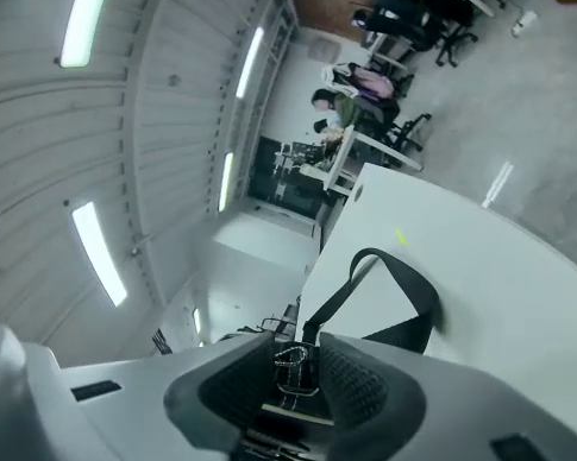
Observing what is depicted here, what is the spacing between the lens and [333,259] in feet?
1.709

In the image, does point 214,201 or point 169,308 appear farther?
point 214,201

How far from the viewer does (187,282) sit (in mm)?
3596

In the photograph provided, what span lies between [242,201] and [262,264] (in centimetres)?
214.0

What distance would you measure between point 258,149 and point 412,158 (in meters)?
3.633

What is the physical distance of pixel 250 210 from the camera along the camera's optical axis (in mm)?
4741

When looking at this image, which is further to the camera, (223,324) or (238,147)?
(223,324)

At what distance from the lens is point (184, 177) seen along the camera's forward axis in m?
2.792

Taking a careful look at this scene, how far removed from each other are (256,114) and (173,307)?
463.8 cm

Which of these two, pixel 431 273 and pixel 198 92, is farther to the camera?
pixel 198 92

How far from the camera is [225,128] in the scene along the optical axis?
10.242 feet

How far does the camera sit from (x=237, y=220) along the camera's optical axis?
4265 mm

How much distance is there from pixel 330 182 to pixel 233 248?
2.536 meters

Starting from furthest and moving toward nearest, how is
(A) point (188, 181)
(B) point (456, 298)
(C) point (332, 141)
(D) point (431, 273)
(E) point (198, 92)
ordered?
(A) point (188, 181), (E) point (198, 92), (C) point (332, 141), (D) point (431, 273), (B) point (456, 298)

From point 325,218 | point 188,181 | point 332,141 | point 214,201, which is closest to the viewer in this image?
point 332,141

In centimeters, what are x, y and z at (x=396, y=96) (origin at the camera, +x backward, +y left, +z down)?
(-250.8, -187.5, -242.1)

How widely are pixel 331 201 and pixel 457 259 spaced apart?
10.748 ft

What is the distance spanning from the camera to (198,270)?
396.8 centimetres

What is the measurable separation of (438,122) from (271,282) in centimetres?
369.7

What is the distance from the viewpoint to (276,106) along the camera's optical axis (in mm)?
3828

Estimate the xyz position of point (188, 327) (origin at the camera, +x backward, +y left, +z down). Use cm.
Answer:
(-449.8, 300.5, 282.0)

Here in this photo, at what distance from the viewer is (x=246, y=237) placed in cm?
386.0

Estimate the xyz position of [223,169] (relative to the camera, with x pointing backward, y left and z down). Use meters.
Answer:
(-3.192, 1.216, -1.151)
